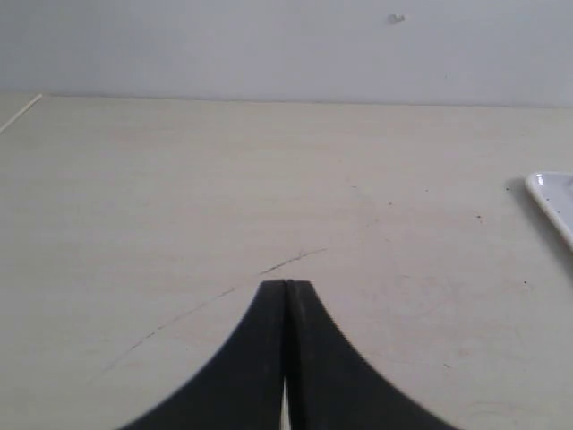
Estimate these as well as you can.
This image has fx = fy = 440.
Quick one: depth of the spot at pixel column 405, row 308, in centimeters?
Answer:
Depth: 34 centimeters.
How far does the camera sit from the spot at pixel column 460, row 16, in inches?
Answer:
The camera is 24 inches from the spot at pixel column 460, row 16.
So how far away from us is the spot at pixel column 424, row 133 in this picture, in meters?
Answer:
Depth: 0.60 meters.
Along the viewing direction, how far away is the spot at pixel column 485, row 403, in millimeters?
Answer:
Maybe 281 millimeters.
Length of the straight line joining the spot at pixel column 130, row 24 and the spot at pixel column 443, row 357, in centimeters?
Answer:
About 58 centimeters, straight-line.
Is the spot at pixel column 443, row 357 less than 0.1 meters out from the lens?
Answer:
No.
